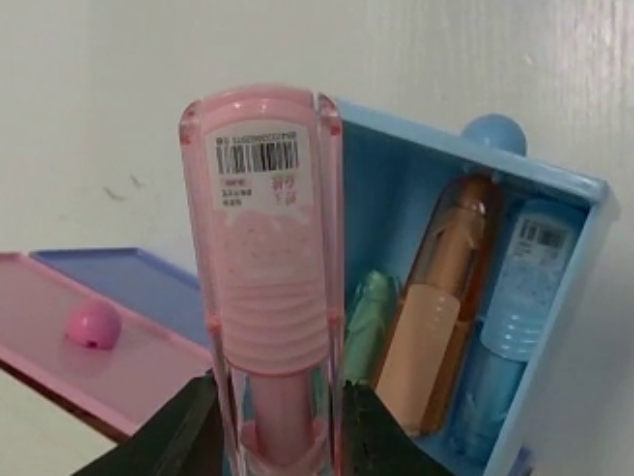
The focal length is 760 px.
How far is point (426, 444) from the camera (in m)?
0.247
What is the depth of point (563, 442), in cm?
32.0
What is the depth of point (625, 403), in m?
0.308
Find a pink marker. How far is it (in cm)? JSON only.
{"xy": [259, 146], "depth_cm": 12.5}
